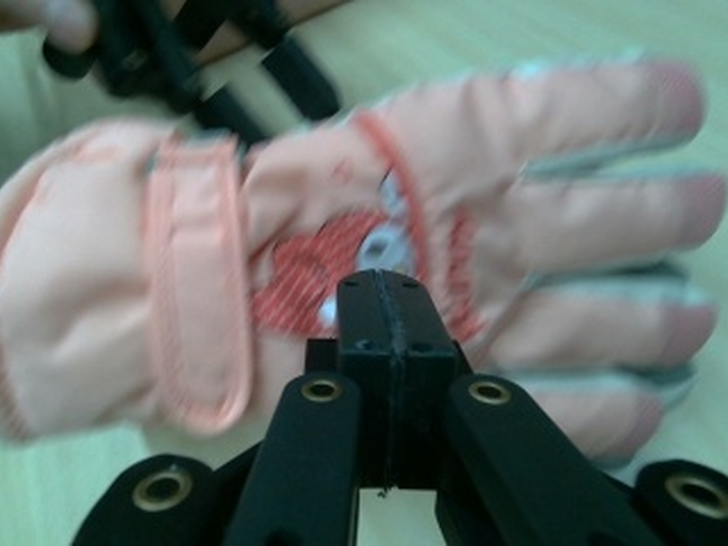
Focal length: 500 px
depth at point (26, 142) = 12.6 inches.
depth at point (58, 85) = 14.0 inches.
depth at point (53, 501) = 7.1 inches.
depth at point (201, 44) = 9.3 inches.
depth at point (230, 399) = 4.8 inches.
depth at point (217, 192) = 5.3 inches.
